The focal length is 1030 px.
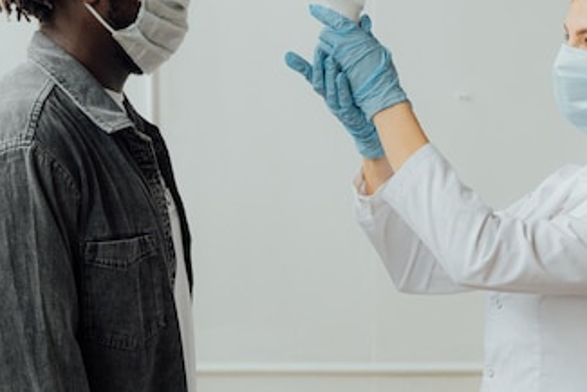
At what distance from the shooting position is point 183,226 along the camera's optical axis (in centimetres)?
138

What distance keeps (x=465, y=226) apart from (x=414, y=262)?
337 mm

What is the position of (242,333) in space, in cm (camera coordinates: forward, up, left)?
(230, -31, 11)

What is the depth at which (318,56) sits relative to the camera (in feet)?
4.88

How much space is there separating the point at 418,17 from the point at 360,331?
0.71 metres

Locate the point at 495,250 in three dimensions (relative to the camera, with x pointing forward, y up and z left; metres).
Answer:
(1.29, -0.07, -0.26)

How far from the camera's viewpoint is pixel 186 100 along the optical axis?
226cm

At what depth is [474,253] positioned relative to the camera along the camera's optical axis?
1.29 m

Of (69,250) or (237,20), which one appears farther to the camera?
(237,20)

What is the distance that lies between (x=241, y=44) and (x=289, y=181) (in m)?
0.32

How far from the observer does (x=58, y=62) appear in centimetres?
116

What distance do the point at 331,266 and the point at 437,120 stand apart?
1.32ft

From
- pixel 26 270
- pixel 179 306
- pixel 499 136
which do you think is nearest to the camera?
pixel 26 270

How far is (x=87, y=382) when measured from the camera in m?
1.09

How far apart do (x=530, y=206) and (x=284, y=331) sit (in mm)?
891

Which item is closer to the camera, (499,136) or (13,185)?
(13,185)

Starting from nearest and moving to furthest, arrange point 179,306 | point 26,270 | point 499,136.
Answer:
point 26,270, point 179,306, point 499,136

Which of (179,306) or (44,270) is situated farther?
(179,306)

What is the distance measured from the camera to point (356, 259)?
228 cm

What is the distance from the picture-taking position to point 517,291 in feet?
4.36

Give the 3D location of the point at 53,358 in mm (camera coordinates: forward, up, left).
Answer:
(1028, -160, 235)

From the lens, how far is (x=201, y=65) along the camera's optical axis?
226 centimetres

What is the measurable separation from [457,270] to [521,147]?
40.0 inches
